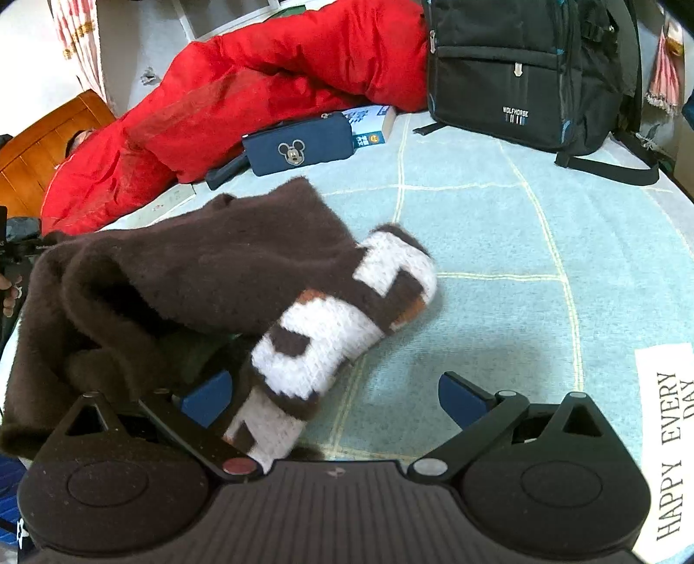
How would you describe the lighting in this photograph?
Bright and clear
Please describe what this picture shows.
A black gripper is positioned above a bed with a light blue checked cover, on which lie a dark brown fuzzy fabric item with white patterning, a red quilt, a dark blue pouch and a black backpack.
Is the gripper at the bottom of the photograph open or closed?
The gripper is open.
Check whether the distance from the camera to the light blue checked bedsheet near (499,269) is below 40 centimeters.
yes
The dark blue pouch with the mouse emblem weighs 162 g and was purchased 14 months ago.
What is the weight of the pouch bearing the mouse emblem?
162 g
